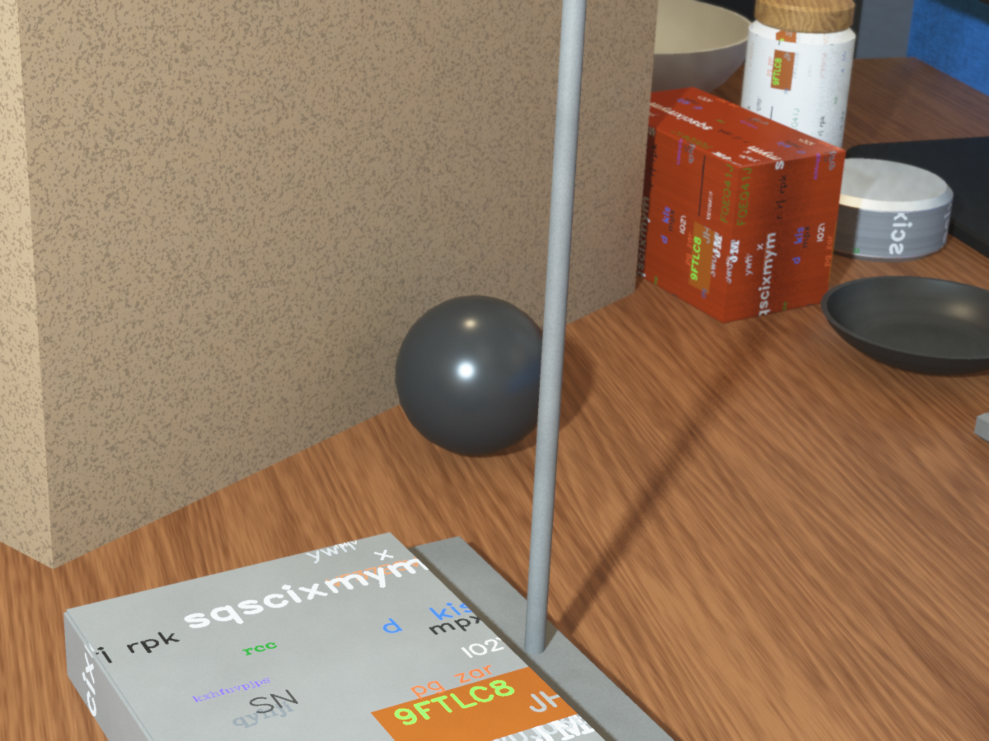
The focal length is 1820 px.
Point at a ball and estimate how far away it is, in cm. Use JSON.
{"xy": [471, 375], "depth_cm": 72.6}
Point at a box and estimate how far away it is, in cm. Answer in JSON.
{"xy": [736, 207], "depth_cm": 88.5}
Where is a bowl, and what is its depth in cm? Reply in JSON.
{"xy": [913, 323], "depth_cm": 91.1}
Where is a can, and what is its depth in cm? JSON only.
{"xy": [891, 212], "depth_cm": 98.5}
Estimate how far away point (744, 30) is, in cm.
127.6
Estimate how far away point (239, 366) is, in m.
0.716
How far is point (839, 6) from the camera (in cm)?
103.9
